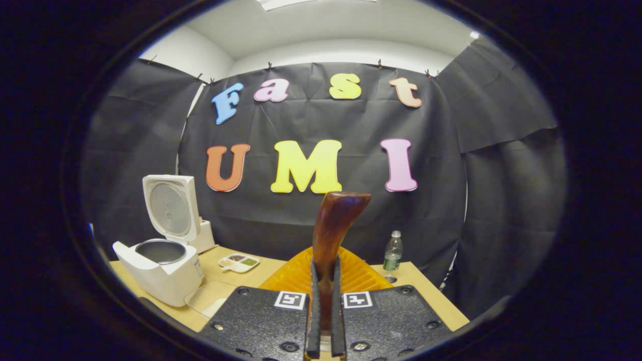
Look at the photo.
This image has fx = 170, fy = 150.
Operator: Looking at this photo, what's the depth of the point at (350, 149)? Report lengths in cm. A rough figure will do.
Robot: 81 cm
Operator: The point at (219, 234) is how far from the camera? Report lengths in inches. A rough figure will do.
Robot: 30 in
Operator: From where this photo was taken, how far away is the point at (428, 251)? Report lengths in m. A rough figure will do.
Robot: 0.69 m
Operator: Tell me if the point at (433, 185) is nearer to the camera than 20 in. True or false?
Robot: false
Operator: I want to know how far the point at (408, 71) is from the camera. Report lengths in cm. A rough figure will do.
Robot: 81 cm
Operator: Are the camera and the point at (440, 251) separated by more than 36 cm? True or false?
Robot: true
